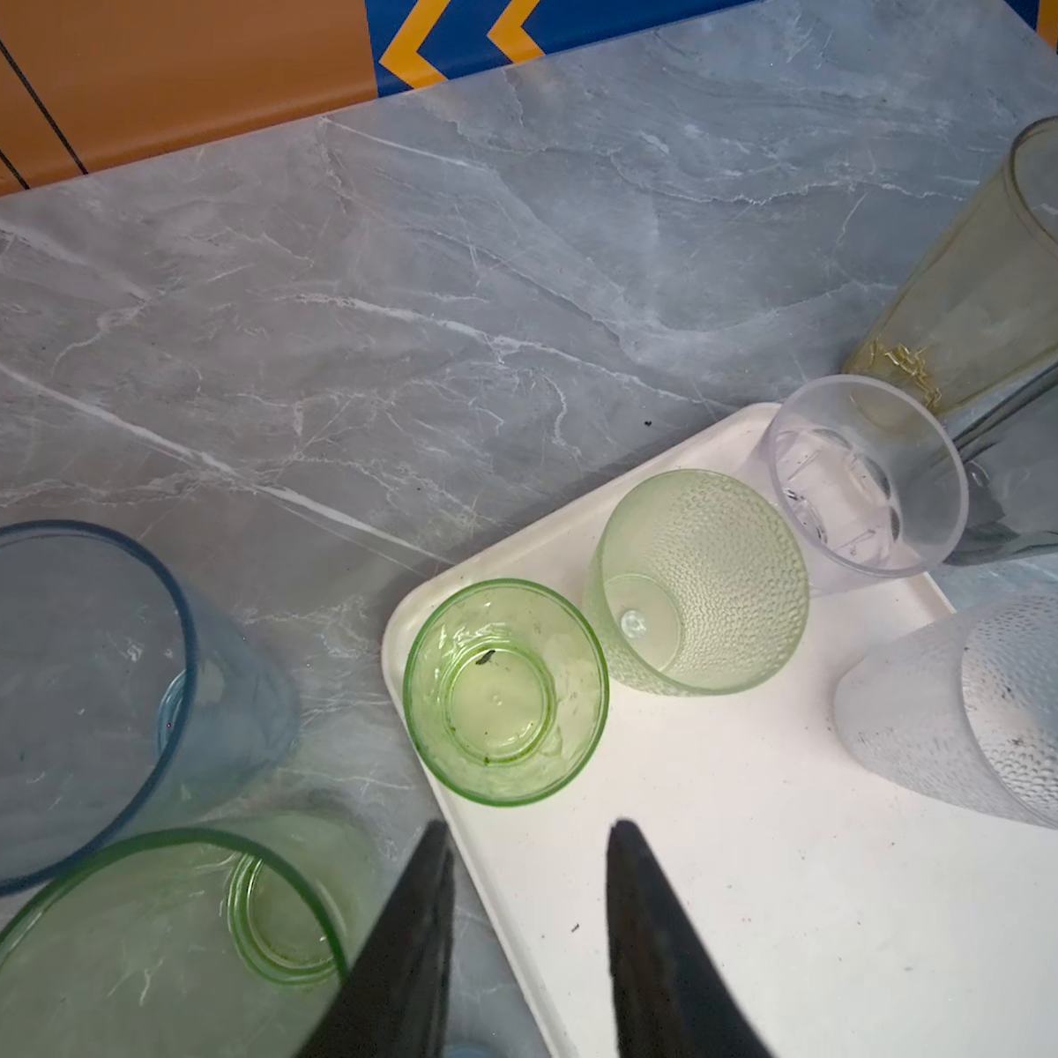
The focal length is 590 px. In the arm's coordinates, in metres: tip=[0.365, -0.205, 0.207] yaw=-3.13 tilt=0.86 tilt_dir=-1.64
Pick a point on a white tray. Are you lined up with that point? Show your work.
White tray: at (903, 923)
Going straight down, the gripper lands at: (488, 808)
Offset right in the picture ≈ 0.190 m
Offset up in the picture ≈ -0.046 m
Picture right, in the arm's axes = (cos(yaw), sin(yaw)) = (cos(-3.13), sin(-3.13)) = (-1.000, -0.012)
Picture up, in the arm's axes = (-sin(yaw), cos(yaw)) = (0.012, -1.000)
Move = offset right * picture right + offset up * picture up = 0.190 * (-1.000, -0.012) + (-0.046) * (0.012, -1.000) = (-0.191, 0.044) m
Target = tip + move = (0.365, -0.205) + (-0.191, 0.044) = (0.174, -0.161) m
Length of the move = sqrt((-0.191)^2 + 0.044^2) = 0.196 m
Lined up (within 0.02 m)? 0.196 >= 0.02, so no
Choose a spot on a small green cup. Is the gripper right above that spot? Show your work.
Small green cup: at (503, 692)
Going straight down, the gripper lands at: (488, 808)
Offset right in the picture ≈ 0.007 m
Offset up in the picture ≈ 0.047 m
Picture right, in the arm's axes = (cos(yaw), sin(yaw)) = (cos(-3.13), sin(-3.13)) = (-1.000, -0.012)
Picture up, in the arm's axes = (-sin(yaw), cos(yaw)) = (0.012, -1.000)
Move = offset right * picture right + offset up * picture up = 0.007 * (-1.000, -0.012) + 0.047 * (0.012, -1.000) = (-0.006, -0.047) m
Target = tip + move = (0.365, -0.205) + (-0.006, -0.047) = (0.359, -0.252) m
Length of the move = sqrt((-0.006)^2 + (-0.047)^2) = 0.047 m
Lined up (within 0.02 m)? 0.047 >= 0.02, so no
